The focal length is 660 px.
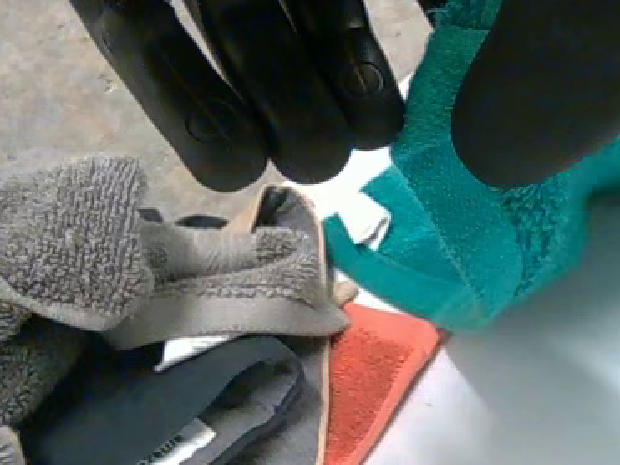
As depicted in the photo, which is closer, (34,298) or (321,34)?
(321,34)

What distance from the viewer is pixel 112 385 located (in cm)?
26.5

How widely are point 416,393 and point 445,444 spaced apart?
0.083ft

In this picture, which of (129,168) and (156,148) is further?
(156,148)

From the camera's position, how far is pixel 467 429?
223mm

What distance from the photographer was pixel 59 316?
0.229 m

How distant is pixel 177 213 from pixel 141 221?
373 millimetres

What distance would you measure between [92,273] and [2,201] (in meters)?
0.038

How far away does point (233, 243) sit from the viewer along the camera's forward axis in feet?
0.987

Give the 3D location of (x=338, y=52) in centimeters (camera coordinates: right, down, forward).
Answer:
(0.6, -3.5, 12.8)

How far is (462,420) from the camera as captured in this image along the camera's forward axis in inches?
8.93

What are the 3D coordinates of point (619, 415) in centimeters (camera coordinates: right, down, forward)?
(9.4, 5.6, 19.3)

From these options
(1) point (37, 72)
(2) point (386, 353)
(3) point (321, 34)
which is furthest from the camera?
(1) point (37, 72)

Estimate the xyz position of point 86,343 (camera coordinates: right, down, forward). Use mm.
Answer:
(-88, 43, 273)

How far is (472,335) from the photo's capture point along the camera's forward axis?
0.817ft

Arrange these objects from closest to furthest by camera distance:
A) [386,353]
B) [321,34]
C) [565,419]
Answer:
1. [321,34]
2. [565,419]
3. [386,353]

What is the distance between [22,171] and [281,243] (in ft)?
0.363

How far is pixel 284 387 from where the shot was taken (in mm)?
270

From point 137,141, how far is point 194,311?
344 mm

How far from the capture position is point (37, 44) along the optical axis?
54.2cm

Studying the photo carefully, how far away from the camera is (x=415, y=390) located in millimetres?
246

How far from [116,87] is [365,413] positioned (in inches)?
15.99
